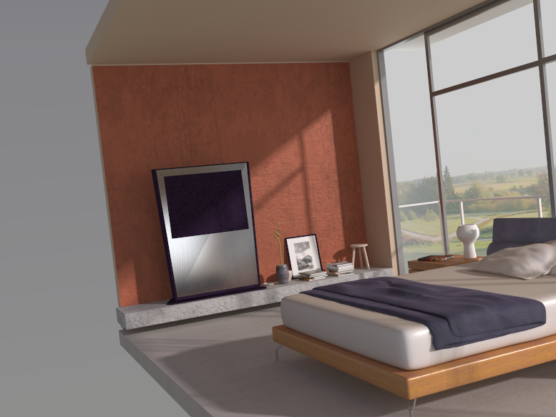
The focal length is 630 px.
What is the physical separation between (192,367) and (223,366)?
0.30m

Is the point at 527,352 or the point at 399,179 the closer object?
the point at 527,352

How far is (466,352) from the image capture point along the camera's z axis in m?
3.82

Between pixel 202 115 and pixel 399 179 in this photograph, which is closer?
pixel 202 115

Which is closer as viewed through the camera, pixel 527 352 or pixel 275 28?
pixel 527 352

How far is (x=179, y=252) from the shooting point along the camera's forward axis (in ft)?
24.4

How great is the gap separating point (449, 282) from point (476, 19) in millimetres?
3656

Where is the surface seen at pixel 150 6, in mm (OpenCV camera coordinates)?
(-1106, -1757, 5559)

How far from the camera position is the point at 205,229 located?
24.8 ft

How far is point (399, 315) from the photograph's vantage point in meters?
4.00

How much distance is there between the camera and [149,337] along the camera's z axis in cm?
694

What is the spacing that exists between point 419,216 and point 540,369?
20.8m

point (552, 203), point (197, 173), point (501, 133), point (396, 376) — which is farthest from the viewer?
point (501, 133)

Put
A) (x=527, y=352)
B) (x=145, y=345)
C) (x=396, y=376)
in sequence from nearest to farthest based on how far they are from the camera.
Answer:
(x=396, y=376)
(x=527, y=352)
(x=145, y=345)

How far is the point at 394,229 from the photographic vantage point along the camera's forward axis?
8.46m

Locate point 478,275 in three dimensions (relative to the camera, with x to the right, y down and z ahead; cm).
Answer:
(167, 56, 525)

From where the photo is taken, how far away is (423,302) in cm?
423

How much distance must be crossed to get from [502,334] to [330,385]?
4.32 feet

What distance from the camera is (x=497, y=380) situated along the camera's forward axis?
14.1 feet

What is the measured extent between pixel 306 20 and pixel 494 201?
63.5 feet

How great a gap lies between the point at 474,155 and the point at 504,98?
7.78 feet

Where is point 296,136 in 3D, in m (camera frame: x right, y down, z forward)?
(0.25, -0.96, 8.56)

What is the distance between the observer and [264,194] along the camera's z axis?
8.35m
